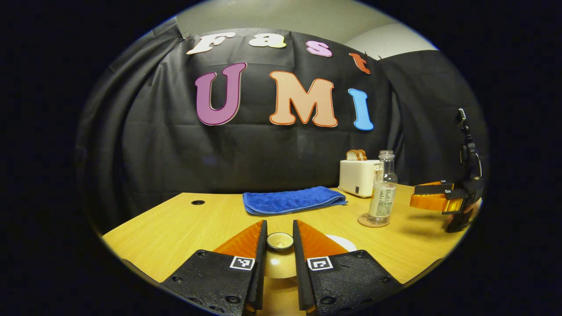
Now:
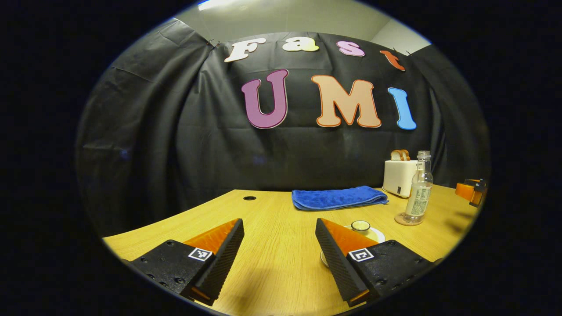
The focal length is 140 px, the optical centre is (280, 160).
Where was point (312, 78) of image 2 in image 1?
[271, 74]
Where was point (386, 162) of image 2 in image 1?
[342, 162]
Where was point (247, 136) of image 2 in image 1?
[196, 133]
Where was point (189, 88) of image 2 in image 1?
[144, 80]
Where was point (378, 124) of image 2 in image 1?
[334, 124]
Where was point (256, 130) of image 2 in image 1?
[205, 127]
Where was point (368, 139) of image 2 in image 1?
[323, 139]
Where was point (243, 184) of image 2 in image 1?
[191, 187]
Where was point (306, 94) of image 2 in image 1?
[262, 90]
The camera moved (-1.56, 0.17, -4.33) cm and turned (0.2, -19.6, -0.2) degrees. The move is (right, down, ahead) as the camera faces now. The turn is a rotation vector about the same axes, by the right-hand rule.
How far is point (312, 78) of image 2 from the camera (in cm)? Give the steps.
Match in image 1: (271, 74)
Lens distortion: too large to triangulate
Depth by eye: about 62.0 cm
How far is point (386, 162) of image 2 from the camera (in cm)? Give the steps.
Match in image 1: (342, 162)
Lens distortion: too large to triangulate
Depth by eye: about 56.8 cm
